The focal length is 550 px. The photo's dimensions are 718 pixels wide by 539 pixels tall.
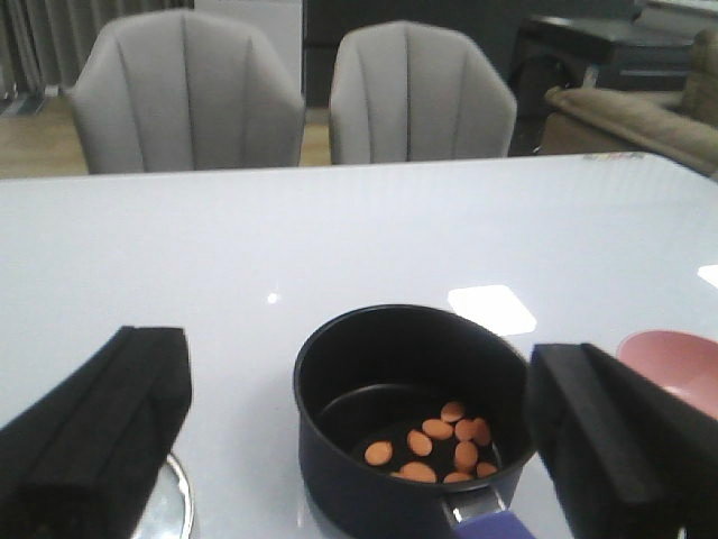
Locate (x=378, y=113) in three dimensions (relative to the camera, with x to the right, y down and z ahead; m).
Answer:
(0.046, -0.320, 1.352)

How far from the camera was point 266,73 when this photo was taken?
1239 mm

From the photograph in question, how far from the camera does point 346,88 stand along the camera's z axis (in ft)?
4.124

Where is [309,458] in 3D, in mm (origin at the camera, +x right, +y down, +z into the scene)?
(-33, 138, 357)

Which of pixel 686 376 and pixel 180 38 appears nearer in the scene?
pixel 686 376

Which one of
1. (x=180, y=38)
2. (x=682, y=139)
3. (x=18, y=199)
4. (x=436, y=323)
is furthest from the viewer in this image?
(x=682, y=139)

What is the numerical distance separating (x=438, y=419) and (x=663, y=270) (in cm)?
42.7

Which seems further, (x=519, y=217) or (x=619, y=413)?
(x=519, y=217)

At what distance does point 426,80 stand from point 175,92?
0.600m

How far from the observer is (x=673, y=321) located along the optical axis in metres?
0.608

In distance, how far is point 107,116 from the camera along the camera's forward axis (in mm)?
1150

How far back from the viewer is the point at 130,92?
3.940ft

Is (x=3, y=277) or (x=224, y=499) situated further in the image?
(x=3, y=277)

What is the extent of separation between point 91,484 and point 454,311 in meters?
0.543

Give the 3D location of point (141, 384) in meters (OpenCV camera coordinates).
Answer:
(-0.035, 0.022, 0.089)

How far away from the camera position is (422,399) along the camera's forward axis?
0.464 metres

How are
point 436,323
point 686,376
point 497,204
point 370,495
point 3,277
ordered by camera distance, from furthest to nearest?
1. point 497,204
2. point 3,277
3. point 686,376
4. point 436,323
5. point 370,495

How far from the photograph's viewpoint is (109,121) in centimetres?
115.7

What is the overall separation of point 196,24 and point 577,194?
0.906 meters

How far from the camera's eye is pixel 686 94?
1800 millimetres

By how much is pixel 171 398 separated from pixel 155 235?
2.068 ft

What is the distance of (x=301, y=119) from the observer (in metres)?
1.243

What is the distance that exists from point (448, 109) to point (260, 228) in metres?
0.820
